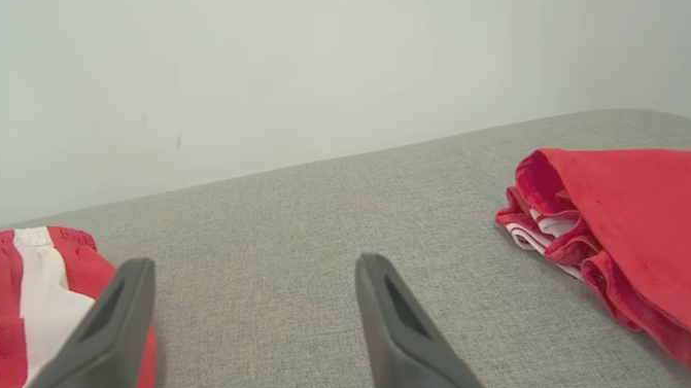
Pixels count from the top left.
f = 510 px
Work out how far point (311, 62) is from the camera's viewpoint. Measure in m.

0.59 meters.

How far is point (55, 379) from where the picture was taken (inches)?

3 inches.

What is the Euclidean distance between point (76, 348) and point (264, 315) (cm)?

18 centimeters.

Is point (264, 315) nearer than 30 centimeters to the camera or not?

Yes.

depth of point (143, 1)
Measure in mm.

541 millimeters.

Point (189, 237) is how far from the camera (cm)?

34 centimeters.

